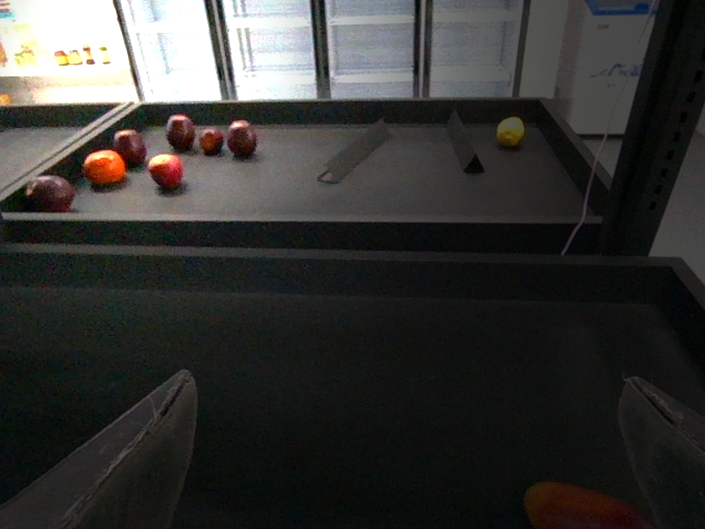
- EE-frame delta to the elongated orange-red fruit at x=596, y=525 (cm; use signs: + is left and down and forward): [-19, 33, 20]
